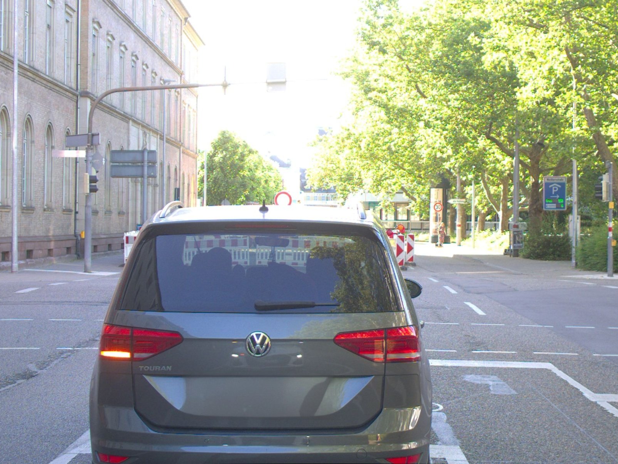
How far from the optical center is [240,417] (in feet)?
20.0

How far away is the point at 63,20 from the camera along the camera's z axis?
144 ft

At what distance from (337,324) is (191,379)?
0.71 meters

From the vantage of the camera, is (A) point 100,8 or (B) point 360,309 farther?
(A) point 100,8

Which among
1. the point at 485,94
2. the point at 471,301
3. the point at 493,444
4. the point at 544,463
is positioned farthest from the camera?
the point at 485,94

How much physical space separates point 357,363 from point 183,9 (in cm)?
6800

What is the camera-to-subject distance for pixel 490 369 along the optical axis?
13.9 meters

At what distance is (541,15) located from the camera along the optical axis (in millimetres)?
39448

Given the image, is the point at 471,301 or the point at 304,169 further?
the point at 304,169

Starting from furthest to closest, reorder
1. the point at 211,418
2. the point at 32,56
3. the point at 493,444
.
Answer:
the point at 32,56 > the point at 493,444 > the point at 211,418

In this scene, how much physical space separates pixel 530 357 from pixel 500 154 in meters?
57.8

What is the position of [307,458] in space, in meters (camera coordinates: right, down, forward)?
(-0.01, 1.02, 6.01)

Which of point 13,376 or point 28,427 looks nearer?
point 28,427

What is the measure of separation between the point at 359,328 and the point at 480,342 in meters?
10.9

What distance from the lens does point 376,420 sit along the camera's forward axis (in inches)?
241

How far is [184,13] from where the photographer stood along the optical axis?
238 ft

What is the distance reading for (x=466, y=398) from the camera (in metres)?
11.6

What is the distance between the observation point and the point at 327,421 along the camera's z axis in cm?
613

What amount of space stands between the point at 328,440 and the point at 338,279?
736 millimetres

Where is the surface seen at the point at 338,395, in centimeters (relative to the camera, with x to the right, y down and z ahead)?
(13, 75, 615)

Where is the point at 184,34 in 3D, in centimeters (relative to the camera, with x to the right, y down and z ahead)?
(-688, -1085, 7321)

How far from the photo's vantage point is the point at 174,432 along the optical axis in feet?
20.4

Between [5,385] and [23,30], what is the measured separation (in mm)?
27054
